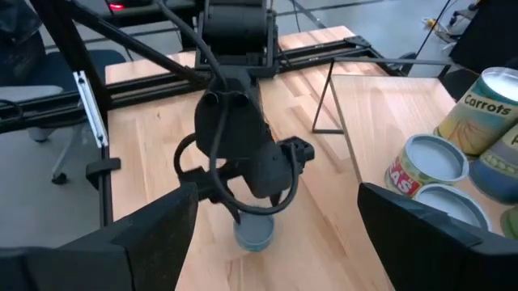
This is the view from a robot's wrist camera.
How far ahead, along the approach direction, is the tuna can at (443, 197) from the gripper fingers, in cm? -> Approximately 12.5 centimeters.
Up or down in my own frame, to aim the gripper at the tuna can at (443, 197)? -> It's down.
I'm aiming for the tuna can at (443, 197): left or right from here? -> My answer: right.
